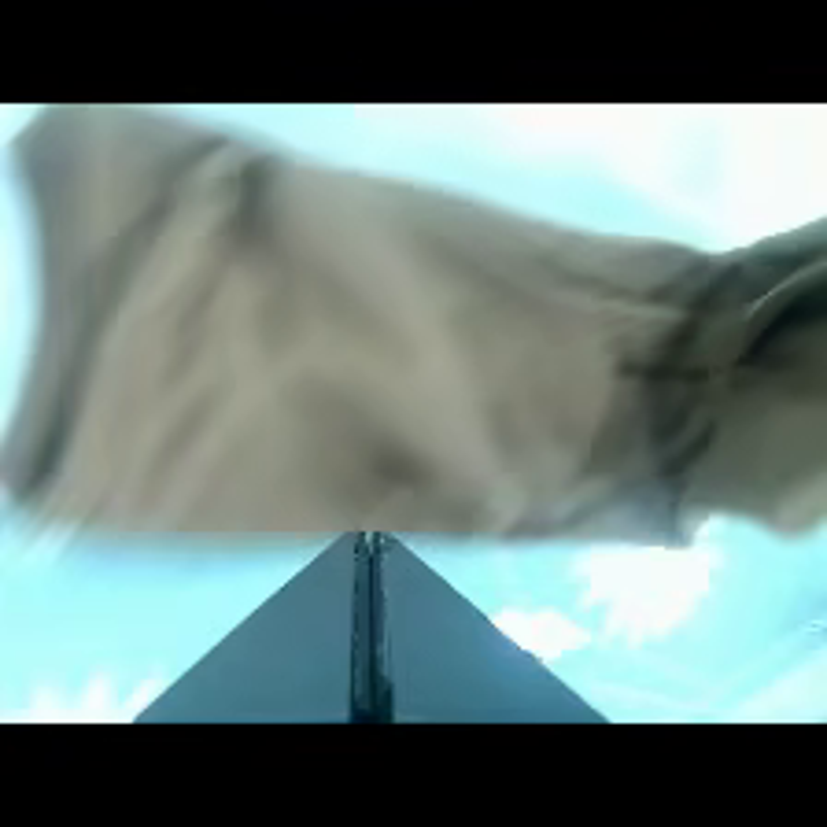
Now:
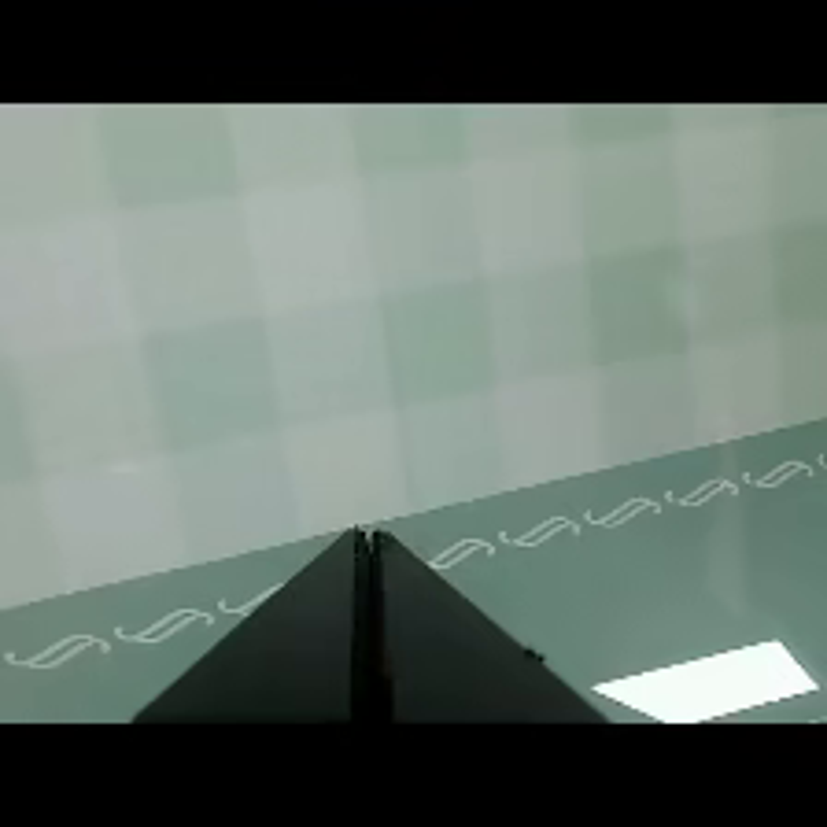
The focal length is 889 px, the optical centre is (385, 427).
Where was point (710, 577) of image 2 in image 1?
[444, 483]
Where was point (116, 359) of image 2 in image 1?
out of view
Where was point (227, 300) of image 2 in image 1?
out of view
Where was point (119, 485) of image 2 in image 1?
out of view
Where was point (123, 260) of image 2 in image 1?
out of view
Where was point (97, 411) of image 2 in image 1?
out of view
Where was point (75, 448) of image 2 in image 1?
out of view
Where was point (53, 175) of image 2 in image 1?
out of view
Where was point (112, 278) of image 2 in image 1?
out of view
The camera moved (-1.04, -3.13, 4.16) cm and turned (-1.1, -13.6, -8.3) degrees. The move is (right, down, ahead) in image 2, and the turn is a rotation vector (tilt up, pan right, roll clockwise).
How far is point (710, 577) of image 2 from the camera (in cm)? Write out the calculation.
In image 1: (444, 483)
Lens distortion: small
Without the rotation = (444, 483) rotated by (1.1, 13.6, 8.3) degrees = (655, 492)
Disparity in y = 492 - 577 = -85 px
Pixels from centre = 492 - 427 = 65 px
Depth = (focal length × move down - pixels from centre × move ahead) / disparity = (889 × (-3.13) - 65 × 4.16) / (-85) = (-2782.57 - 270.4) / (-85) = -3052.97 / (-85) = 35.9 cm
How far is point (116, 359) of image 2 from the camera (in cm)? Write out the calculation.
In image 1: out of view, so can't triangulate
Depth by eye ≈ 28.1 cm
